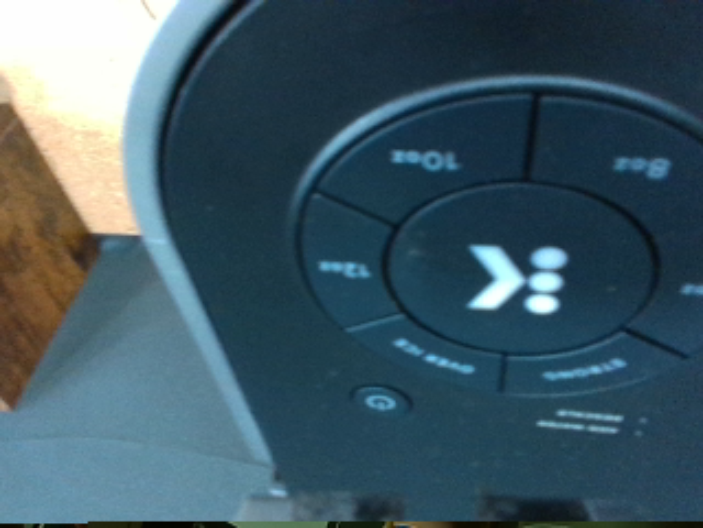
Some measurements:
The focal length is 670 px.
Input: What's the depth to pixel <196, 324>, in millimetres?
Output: About 127 mm
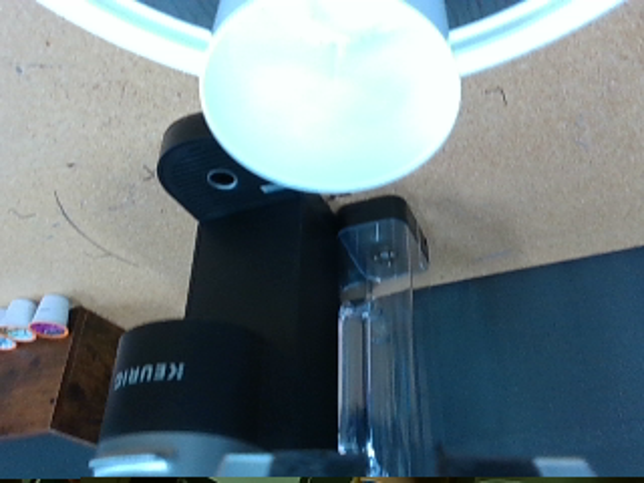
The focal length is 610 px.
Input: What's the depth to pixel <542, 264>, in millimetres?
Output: About 754 mm
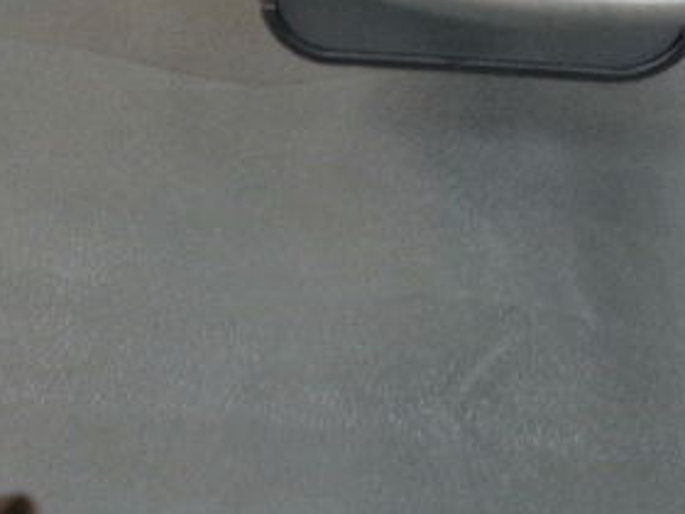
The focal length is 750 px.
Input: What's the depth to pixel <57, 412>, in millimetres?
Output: About 263 mm
